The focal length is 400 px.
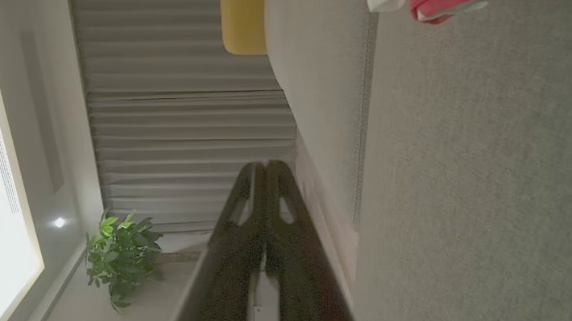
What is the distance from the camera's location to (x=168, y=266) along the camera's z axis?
3701mm

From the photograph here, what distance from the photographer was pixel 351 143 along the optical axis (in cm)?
61.5

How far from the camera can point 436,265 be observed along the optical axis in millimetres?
251

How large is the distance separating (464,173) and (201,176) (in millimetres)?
4023

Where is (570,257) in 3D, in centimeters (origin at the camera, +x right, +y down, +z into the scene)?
(10.6, 3.6, 15.3)

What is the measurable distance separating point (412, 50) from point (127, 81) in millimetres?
3771

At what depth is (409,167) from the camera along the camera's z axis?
288mm

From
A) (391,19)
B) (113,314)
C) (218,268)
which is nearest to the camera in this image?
(218,268)

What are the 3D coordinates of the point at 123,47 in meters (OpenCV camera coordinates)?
(-1.492, -1.037, 3.516)

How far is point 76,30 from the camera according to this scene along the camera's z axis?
3.397 metres

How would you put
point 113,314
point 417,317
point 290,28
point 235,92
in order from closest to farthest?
point 417,317 → point 290,28 → point 113,314 → point 235,92

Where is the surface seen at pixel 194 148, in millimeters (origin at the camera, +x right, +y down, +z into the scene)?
(-931, -122, 3983)

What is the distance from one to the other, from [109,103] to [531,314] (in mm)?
3992

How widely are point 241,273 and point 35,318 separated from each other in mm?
3732

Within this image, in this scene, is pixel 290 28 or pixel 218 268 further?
pixel 290 28

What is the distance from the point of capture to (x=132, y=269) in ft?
10.966

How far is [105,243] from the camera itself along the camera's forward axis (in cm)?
330.9

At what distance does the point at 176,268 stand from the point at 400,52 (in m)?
3.714

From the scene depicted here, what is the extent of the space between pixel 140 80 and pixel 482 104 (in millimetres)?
3821

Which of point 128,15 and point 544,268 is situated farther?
point 128,15

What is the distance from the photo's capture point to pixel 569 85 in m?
0.150

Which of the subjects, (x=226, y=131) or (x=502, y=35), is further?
(x=226, y=131)

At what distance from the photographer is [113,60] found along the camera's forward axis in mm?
3546
